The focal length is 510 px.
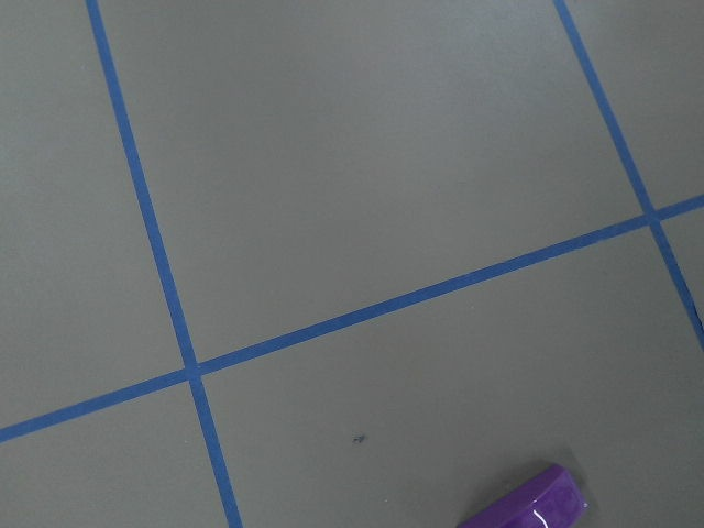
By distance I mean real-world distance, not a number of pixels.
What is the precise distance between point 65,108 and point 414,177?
0.990ft

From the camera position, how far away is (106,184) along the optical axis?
16.69 inches

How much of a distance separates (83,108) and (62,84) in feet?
0.097

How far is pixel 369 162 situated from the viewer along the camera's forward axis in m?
0.434

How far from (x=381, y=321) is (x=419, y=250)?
6.7 centimetres

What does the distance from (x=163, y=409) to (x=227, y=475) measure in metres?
0.071

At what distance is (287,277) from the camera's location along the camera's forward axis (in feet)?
1.365

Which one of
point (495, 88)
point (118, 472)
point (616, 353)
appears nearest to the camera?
point (118, 472)

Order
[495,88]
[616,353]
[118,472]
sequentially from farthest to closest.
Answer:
[495,88] → [616,353] → [118,472]

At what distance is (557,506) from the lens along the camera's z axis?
368mm

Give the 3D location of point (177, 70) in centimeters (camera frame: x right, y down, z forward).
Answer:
(-15.1, -16.9, 44.2)

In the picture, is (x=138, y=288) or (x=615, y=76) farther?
(x=615, y=76)

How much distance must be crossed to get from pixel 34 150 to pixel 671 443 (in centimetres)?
57.2

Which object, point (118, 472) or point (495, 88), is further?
point (495, 88)

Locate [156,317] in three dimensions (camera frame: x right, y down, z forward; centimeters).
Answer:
(-15.6, 4.0, 40.8)

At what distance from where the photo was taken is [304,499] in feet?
1.280

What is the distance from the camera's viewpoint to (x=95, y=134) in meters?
0.431

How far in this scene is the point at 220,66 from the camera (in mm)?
444

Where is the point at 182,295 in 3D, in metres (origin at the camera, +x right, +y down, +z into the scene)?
(-0.137, 0.023, 0.411)

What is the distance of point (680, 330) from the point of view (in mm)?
419

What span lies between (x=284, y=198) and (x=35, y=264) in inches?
8.13

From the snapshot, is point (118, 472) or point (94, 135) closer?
point (118, 472)

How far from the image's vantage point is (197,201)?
1.390ft
